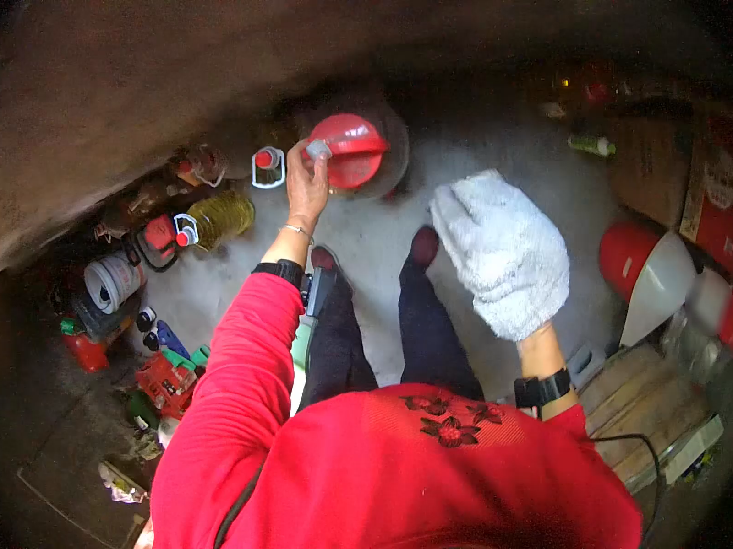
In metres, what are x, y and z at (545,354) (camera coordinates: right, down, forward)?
(0.237, 0.105, 0.305)

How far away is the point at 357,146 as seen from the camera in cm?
47.4

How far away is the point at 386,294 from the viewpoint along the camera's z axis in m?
1.052

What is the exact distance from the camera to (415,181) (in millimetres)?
873

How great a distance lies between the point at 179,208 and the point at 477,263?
930mm

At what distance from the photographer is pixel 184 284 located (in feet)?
3.661

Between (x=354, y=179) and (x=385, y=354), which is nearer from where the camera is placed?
(x=354, y=179)

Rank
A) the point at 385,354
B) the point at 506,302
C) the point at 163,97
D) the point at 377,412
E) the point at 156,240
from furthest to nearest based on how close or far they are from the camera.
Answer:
the point at 385,354
the point at 156,240
the point at 163,97
the point at 506,302
the point at 377,412

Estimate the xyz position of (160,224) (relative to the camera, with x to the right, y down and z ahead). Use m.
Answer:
(-0.735, -0.177, 0.802)

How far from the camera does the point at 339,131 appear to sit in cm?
46.8

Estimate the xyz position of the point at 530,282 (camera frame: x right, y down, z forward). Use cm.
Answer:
(20.4, 1.0, 30.9)

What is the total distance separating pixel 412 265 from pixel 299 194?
614 millimetres

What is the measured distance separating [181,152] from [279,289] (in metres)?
0.696

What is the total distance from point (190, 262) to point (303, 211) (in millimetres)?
956

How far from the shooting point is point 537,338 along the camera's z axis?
1.020 ft

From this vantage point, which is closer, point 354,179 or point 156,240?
point 354,179

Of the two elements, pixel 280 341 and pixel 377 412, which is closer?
pixel 377 412

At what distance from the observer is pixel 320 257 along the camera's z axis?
1.007m

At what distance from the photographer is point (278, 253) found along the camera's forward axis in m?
0.352

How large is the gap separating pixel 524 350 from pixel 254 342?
1.104 feet

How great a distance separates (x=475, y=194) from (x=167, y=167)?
0.881 m

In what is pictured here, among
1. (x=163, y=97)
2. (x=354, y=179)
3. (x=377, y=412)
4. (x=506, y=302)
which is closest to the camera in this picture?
(x=377, y=412)

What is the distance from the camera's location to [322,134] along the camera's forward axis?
466 mm
